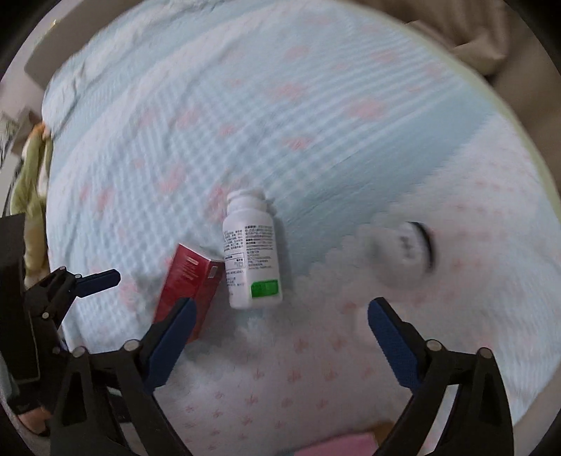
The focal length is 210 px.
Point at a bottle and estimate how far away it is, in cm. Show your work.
Location: (251, 253)
Edge pixels: (223, 251), (276, 245)
Size in the image = sqrt((276 - 223)^2 + (251 - 245)^2) = 53 px
True size: about 4.9 cm
Depth = focal length * true size / size in the image = 210 * 4.9 / 53 = 19.4 cm
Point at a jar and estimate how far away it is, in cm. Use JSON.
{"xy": [403, 253], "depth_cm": 15.6}
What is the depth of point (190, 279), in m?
0.184
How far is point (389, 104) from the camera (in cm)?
21.8
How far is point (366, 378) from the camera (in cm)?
17.3
